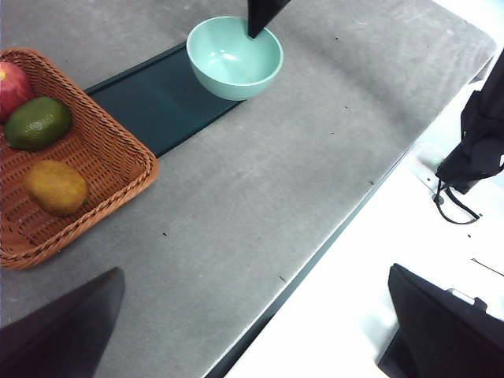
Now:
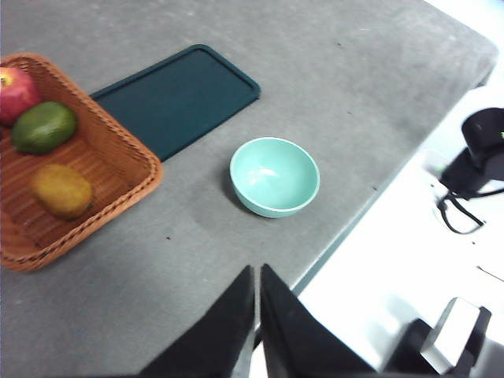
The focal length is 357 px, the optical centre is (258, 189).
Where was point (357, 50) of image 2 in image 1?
[355, 43]
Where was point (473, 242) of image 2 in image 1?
[469, 235]
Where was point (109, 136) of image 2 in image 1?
[104, 131]
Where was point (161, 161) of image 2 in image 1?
[157, 156]
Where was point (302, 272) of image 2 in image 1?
[299, 267]
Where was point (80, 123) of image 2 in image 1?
[75, 118]
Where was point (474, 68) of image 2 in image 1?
[471, 62]
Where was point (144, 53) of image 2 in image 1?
[139, 47]
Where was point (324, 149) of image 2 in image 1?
[320, 143]
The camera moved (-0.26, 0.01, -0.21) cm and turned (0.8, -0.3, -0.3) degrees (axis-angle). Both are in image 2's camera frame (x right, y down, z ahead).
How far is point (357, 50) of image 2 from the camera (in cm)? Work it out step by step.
In image 1: (355, 43)
Lens distortion: small
Corrected for the turn = (355, 43) rotated by (-0.8, 0.3, 0.3) degrees = (357, 49)
Shift in y = 49 - 50 = -1 px, too small to triangulate
Depth by eye ≈ 75.0 cm
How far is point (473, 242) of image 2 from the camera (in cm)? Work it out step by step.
In image 1: (469, 235)
Lens distortion: small
Corrected for the turn = (469, 235) rotated by (-0.8, 0.3, 0.3) degrees = (472, 241)
Shift in x = 472 - 473 = -1 px, too small to triangulate
Depth by eye ≈ 52.4 cm
